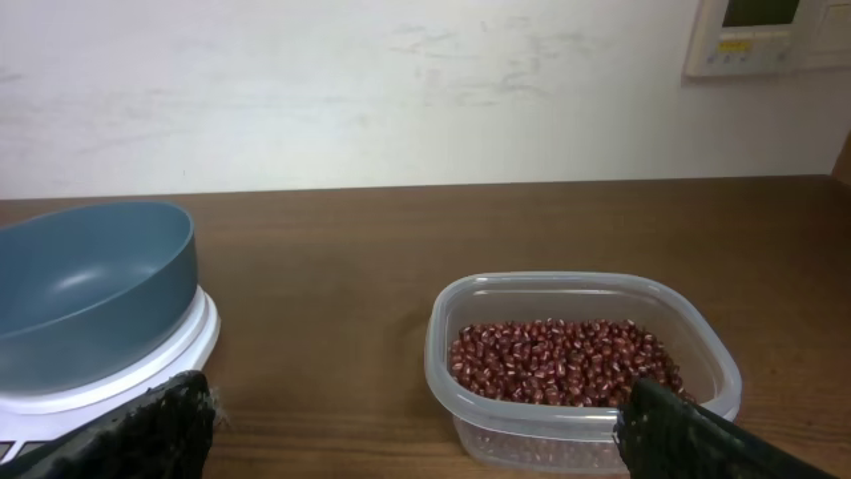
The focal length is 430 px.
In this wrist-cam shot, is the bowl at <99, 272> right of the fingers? No.
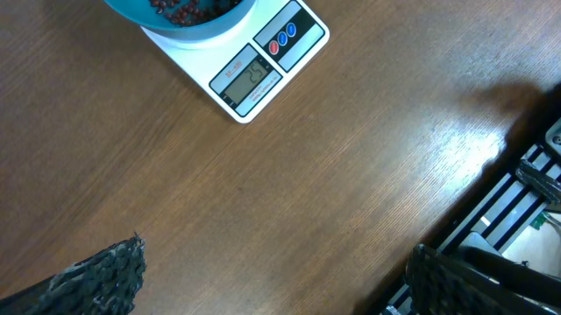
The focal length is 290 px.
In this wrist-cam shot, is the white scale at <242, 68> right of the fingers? No.
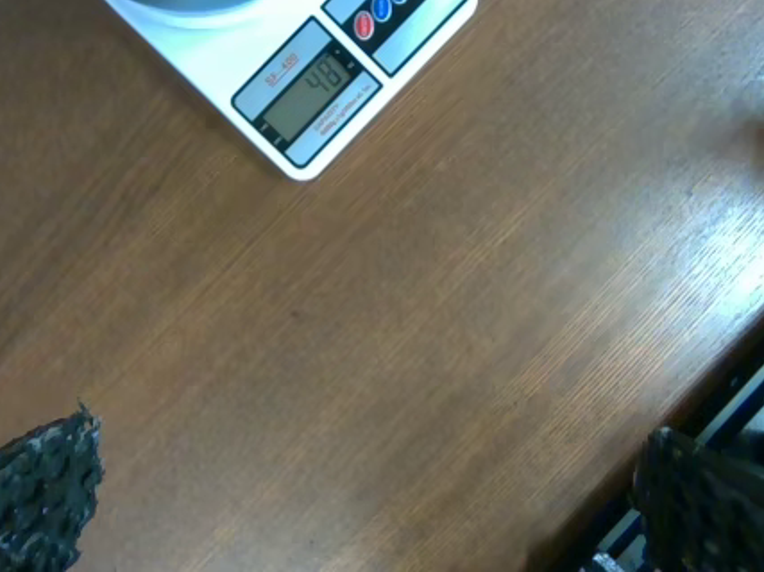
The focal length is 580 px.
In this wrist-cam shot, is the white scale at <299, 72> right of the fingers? No.
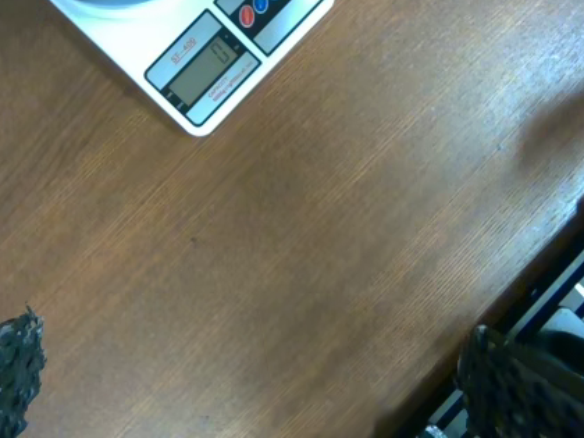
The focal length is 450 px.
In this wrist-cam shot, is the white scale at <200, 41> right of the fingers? No.
